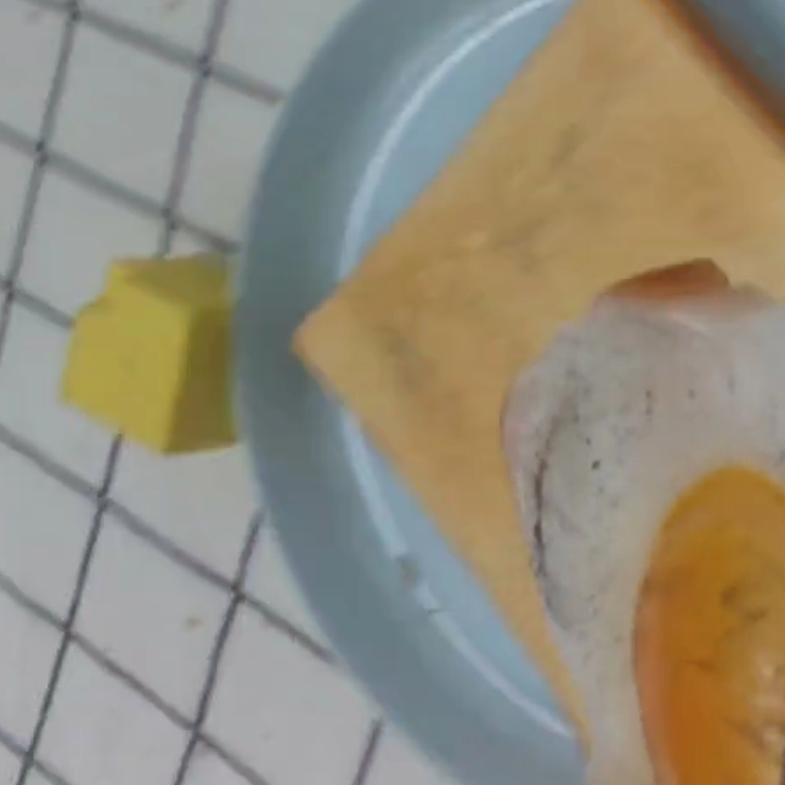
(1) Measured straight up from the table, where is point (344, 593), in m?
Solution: about 0.017 meters
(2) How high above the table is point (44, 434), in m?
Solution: about 0.000 meters
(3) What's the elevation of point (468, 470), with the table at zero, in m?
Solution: about 0.019 meters
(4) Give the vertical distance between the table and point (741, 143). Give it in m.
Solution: about 0.019 meters
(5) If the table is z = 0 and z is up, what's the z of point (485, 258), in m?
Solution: about 0.019 meters
